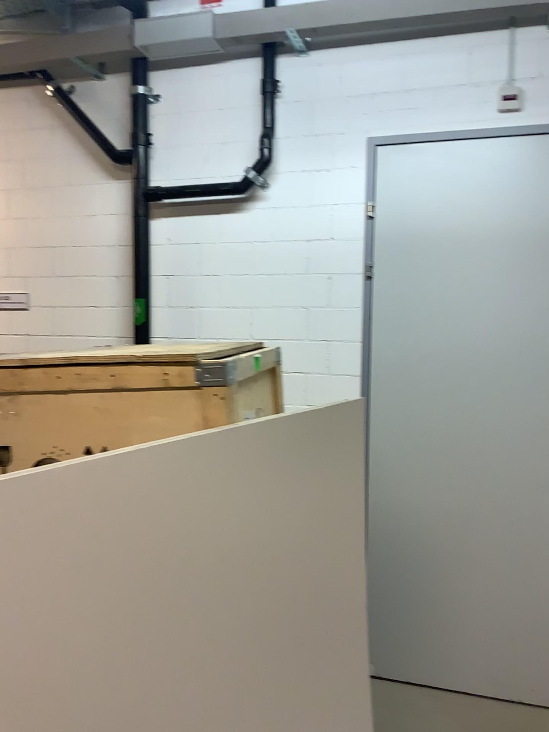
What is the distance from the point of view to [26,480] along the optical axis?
0.80 m

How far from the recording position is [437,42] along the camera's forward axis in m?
2.48

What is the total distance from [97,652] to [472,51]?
98.9 inches

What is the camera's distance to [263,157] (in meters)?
2.72

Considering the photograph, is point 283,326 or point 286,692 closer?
point 286,692

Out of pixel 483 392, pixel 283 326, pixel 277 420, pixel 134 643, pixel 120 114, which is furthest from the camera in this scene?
pixel 120 114

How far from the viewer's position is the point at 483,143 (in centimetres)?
244

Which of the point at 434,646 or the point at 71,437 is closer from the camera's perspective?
the point at 71,437

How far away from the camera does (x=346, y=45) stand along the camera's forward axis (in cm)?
258

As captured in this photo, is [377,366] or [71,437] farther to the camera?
[377,366]

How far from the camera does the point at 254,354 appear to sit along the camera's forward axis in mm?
1394

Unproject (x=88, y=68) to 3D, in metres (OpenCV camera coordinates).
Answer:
(-0.85, -1.34, 2.81)

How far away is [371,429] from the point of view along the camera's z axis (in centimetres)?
262

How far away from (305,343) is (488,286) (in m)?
0.80

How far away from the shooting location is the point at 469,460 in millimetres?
2520

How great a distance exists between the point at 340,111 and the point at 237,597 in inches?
84.0

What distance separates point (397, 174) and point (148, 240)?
3.89 feet

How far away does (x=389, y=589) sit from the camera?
8.69 ft

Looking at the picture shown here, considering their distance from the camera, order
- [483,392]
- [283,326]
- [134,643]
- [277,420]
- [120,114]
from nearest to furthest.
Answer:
[134,643], [277,420], [483,392], [283,326], [120,114]

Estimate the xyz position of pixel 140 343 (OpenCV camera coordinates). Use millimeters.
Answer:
(-629, -70, 2869)

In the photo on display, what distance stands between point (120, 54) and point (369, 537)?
2440 mm

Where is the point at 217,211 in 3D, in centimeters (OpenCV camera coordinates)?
(-26, -67, 280)

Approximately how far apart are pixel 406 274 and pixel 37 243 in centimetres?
185
